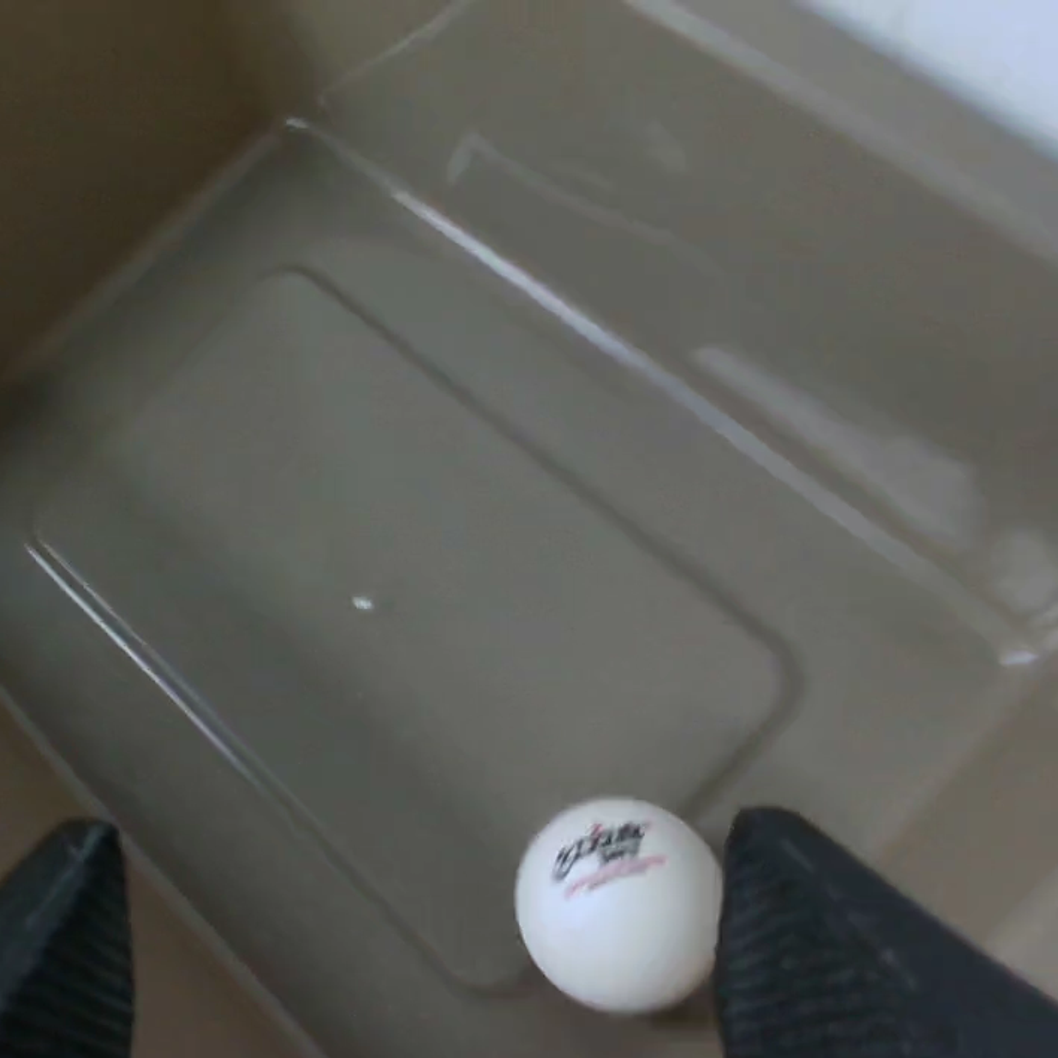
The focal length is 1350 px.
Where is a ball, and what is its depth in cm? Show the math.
Location: (621, 878)
Edge pixels: (604, 1010), (630, 798)
Apparent size = sqrt((630 - 604)^2 + (1010 - 798)^2) = 214 px
True size ≈ 4.0 cm
Distance from the camera = focal length * true size / apparent size = 1350 * 4.0 / 214 = 25.2 cm
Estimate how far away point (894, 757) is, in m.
0.285
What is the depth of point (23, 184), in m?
0.345
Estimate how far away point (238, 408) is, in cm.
35.1
